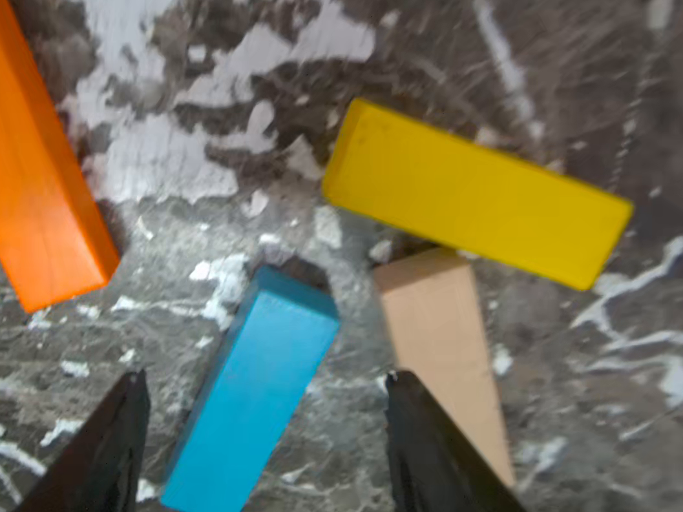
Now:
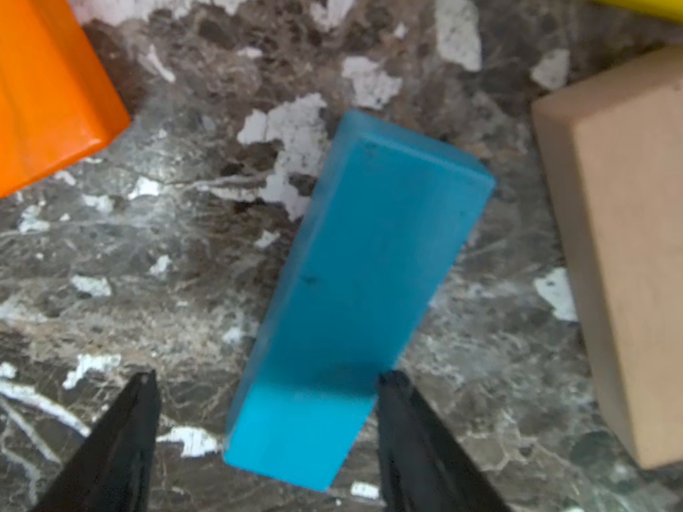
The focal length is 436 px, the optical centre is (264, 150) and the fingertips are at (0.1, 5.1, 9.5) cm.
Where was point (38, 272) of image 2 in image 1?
[36, 356]
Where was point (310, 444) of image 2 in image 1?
[225, 488]
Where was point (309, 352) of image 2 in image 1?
[226, 423]
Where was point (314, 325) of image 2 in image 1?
[230, 405]
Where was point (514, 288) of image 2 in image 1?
[363, 382]
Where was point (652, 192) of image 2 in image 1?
[427, 334]
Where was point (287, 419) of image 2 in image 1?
[210, 469]
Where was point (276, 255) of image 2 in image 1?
[209, 353]
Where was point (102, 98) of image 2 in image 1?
[104, 251]
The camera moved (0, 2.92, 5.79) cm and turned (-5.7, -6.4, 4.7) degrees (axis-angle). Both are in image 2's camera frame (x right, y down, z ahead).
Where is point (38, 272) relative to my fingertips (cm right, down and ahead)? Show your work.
Same point in image 1: (36, 356)
Lens distortion: small
With the camera's turn undone = (36, 356) rotated by (5.7, 6.4, -4.7) degrees = (117, 311)
Parallax in x = 117 − 38 = 79 px
Pixels from centre = 117 − 264 = -147 px
Depth = (focal length × move right − pixels from centre × move ahead) ÷ parallax = (436 × 0 − (-147) × 5.79) ÷ 79 = (0 − (-851.13)) ÷ 79 = 851.13 ÷ 79 = 10.8 cm
Right of the camera ≈ -5.6 cm
Down from the camera ≈ 2.8 cm
Offset = (right, down, depth) − fingertips = (-5.6, 2.8, 10.8) − (0.1, 5.1, 9.5) = (-5.7, -2.3, 1.3) cm
Between the fingers? no
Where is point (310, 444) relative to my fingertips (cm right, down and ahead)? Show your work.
Same point in image 1: (225, 488)
Lens distortion: small, but non-square pixels can throw off triangulation
Depth by eye ≈ 10.4 cm
Right of the camera ≈ 1.1 cm
Down from the camera ≈ 6.6 cm
Offset = (right, down, depth) − fingertips = (1.1, 6.6, 10.4) − (0.1, 5.1, 9.5) = (1.0, 1.5, 0.9) cm
Between the fingers? maybe
